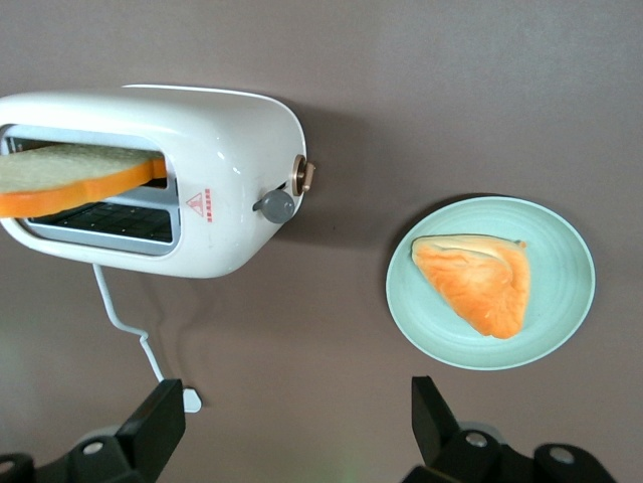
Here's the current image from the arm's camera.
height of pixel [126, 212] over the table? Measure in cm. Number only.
13.3
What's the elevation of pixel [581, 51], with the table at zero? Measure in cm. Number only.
0.0
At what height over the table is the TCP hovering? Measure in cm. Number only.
27.7
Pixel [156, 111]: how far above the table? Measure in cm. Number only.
15.2
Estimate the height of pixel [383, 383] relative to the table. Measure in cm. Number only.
0.0
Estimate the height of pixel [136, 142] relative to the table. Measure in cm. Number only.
16.2
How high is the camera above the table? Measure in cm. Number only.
39.5
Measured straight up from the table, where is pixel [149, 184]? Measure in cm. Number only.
15.2
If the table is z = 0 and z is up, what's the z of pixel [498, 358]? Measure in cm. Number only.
1.7
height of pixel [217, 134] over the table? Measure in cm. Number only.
15.3
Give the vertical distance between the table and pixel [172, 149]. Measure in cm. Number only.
16.4
